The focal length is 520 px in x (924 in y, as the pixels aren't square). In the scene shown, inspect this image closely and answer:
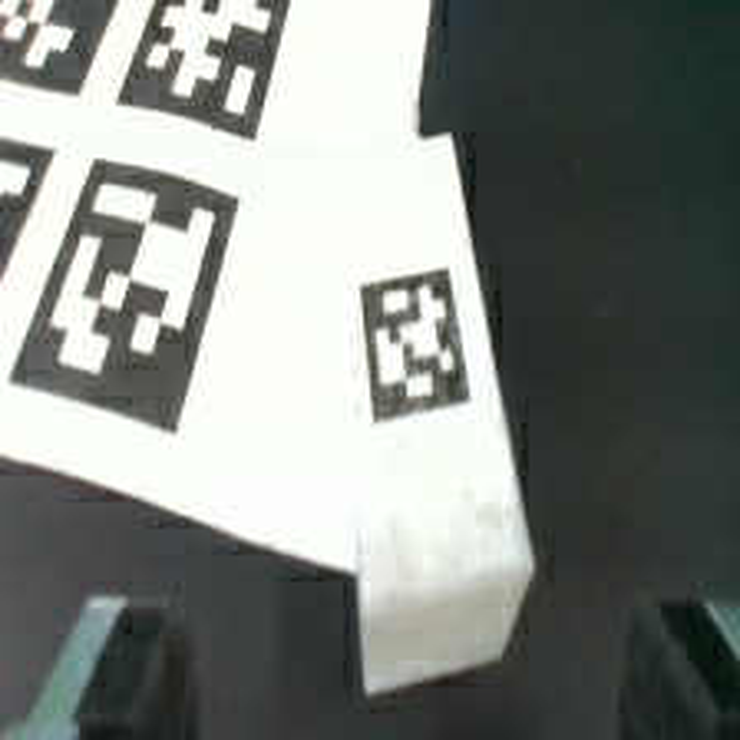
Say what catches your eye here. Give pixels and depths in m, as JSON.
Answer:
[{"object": "marker board", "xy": [150, 298], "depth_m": 0.148}, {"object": "smaller tag", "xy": [414, 341], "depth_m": 0.108}]

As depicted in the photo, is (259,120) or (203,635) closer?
(203,635)

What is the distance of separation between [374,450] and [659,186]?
4.53 inches

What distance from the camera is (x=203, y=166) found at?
0.164 m

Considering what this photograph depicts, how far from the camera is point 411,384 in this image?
0.342 feet

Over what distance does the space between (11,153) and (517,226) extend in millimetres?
159

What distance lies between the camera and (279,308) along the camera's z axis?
0.482 ft

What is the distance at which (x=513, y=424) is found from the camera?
13.5 centimetres

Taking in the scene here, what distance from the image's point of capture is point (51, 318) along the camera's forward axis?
145 mm

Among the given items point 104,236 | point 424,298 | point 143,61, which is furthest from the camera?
point 143,61

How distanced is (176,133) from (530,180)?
0.113 m

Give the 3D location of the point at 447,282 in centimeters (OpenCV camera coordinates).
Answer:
(1.6, -1.0, 11.3)

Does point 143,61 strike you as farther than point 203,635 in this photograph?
Yes

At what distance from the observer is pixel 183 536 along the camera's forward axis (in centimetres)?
12.5

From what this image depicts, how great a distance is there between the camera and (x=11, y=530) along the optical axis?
126 millimetres

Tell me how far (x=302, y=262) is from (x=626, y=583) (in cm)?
9.6

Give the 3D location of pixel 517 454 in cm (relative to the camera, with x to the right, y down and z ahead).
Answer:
(3.6, 1.3, 13.2)

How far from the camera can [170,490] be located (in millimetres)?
129
